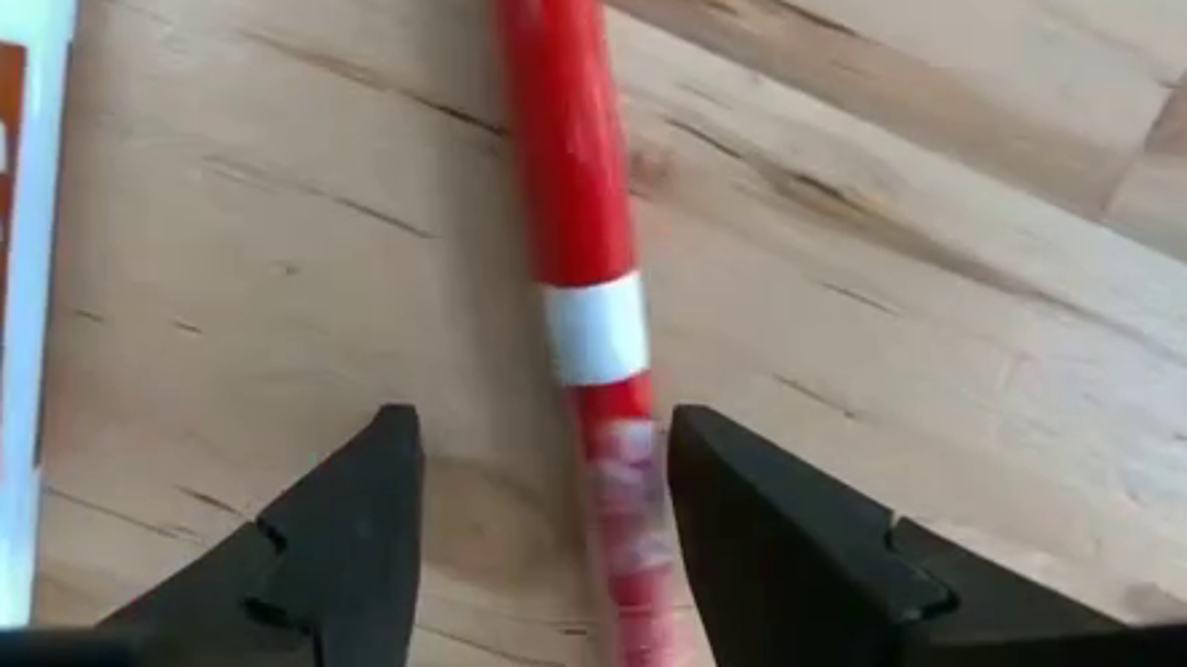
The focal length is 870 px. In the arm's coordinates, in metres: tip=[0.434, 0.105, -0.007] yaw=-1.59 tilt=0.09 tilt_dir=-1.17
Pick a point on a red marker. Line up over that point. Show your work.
Red marker: at (555, 105)
Where the gripper would land: (557, 441)
Offset right in the picture ≈ -0.003 m
Offset up in the picture ≈ 0.042 m
Picture right, in the arm's axes = (cos(yaw), sin(yaw)) = (cos(-1.59), sin(-1.59)) = (-0.019, -1.000)
Picture up, in the arm's axes = (-sin(yaw), cos(yaw)) = (1.000, -0.019)
Move = offset right × picture right + offset up × picture up = -0.003 × (-0.019, -1.000) + 0.042 × (1.000, -0.019) = (0.042, 0.002) m
New position = tip + move = (0.434, 0.105) + (0.042, 0.002) = (0.476, 0.107) m
Distance to move = √(0.042² + 0.002²) = 0.042 m
Lined up before the move (within 0.02 m)? 0.042 ≥ 0.02, so no
